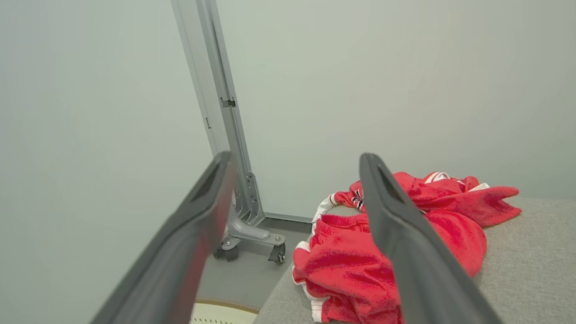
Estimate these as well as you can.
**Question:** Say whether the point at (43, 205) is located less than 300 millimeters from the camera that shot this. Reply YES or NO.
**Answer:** NO

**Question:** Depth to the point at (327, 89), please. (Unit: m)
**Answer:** Looks like 0.830 meters.

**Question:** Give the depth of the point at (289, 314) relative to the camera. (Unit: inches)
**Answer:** Approximately 13.8 inches.

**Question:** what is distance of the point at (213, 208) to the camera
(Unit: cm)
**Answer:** That's 8.0 centimeters.

